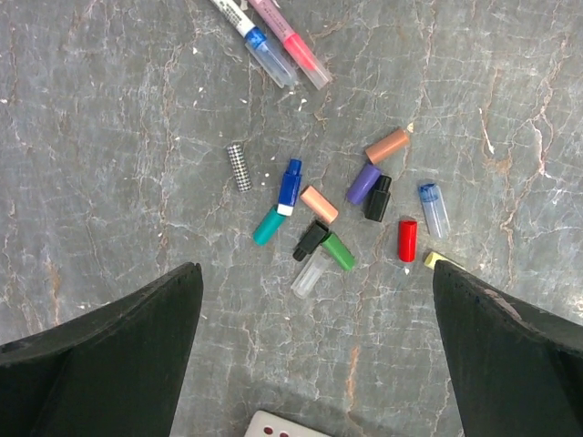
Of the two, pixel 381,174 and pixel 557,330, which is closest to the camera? Pixel 557,330
